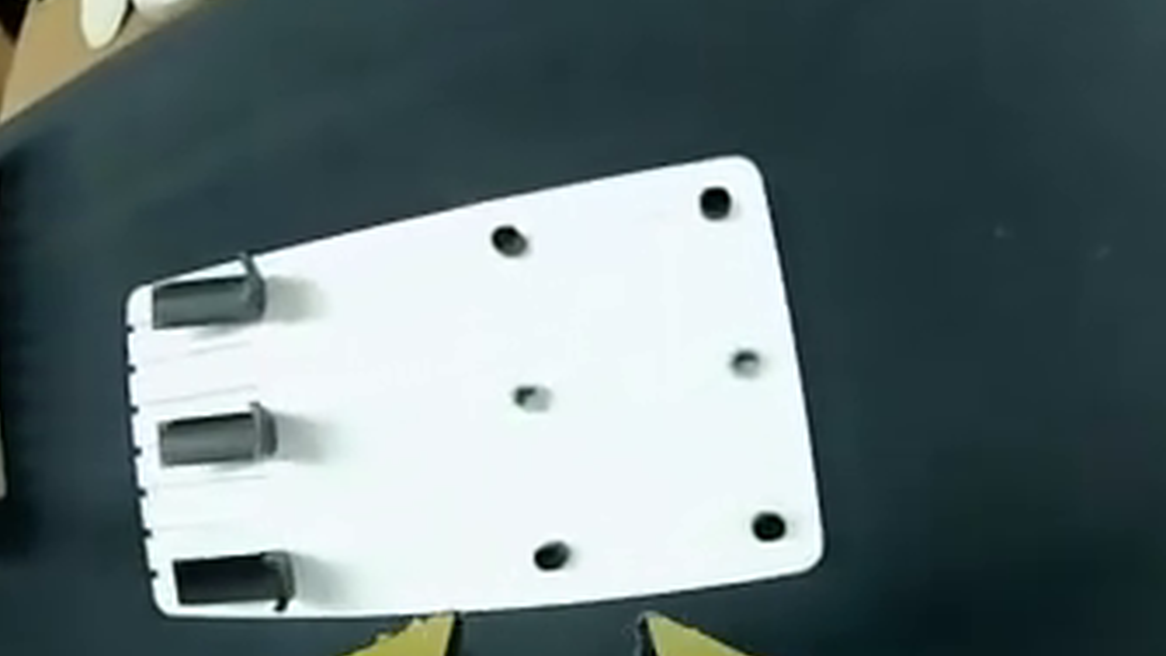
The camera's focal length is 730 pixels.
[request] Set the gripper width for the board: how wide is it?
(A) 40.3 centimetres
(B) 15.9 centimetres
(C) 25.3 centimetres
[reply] B
